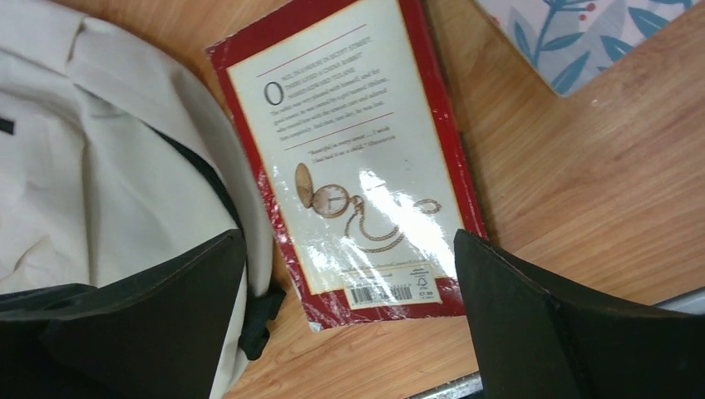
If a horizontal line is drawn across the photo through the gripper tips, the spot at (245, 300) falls below it.
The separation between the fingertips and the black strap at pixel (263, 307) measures 14.3 cm.
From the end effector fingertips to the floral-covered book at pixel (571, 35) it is 12.3 cm.
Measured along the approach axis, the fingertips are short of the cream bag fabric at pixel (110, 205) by 9.0 cm.
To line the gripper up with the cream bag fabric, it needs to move 18.1 cm left.
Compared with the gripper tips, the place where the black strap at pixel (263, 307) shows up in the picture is lower.
